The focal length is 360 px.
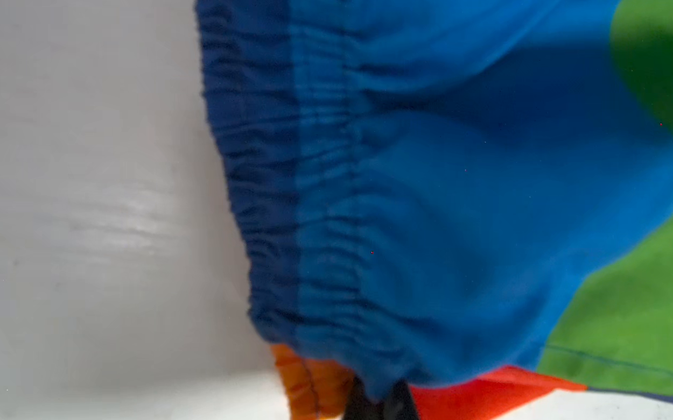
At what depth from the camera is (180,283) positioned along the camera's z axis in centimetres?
9.1

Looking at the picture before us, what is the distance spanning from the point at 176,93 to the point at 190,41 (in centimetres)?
1.0

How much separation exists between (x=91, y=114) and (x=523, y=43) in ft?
0.281

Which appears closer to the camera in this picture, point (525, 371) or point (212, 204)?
point (212, 204)

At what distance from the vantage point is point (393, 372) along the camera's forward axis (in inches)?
3.55

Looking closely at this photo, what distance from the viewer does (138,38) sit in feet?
0.226

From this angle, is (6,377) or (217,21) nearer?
(217,21)

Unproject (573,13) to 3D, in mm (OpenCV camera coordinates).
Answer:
(49, -38, 66)

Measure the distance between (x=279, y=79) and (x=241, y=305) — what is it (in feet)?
0.176

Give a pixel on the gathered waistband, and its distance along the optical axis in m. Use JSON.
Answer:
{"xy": [309, 165], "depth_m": 0.077}

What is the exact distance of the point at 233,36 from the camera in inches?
2.67

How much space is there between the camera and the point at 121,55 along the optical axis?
0.070 meters

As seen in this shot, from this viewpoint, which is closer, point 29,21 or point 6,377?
point 29,21

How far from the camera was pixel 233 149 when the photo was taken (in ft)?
0.254

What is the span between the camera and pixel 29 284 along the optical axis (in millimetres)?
85

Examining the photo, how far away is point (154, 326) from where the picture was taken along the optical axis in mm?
94

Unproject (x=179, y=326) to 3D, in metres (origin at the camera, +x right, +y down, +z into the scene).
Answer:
(-0.037, 0.025, 0.096)

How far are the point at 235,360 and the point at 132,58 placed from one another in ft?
0.234
